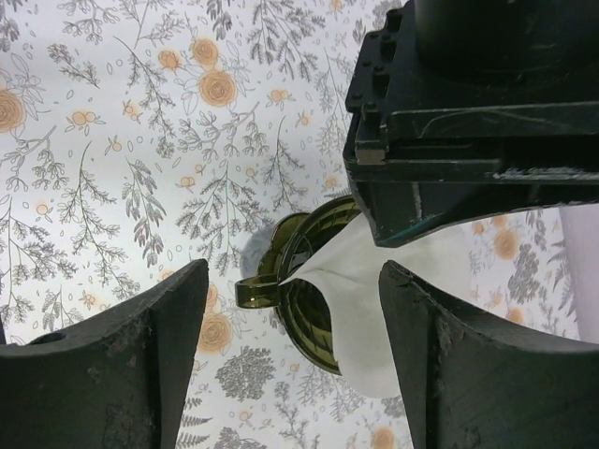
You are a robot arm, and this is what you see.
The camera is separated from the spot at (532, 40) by 9.0 centimetres.
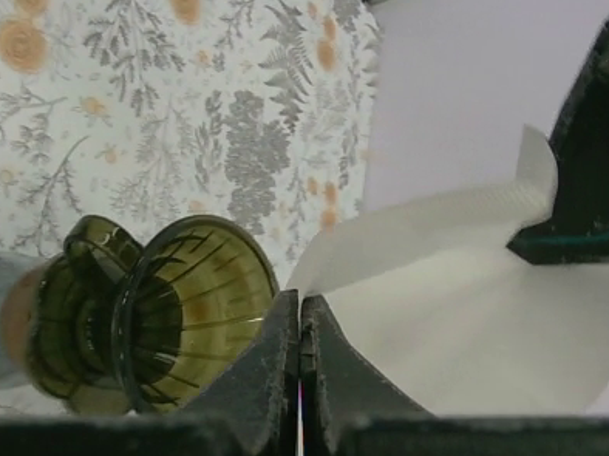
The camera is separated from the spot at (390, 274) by 17.2 centimetres.
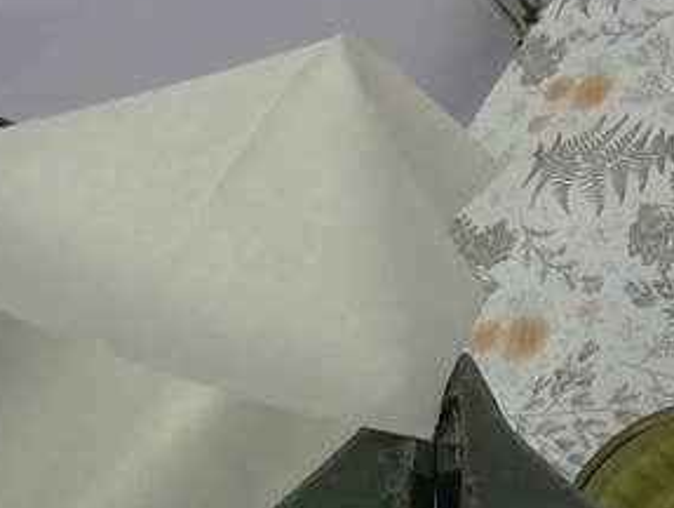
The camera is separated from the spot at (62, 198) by 14.6 centimetres.
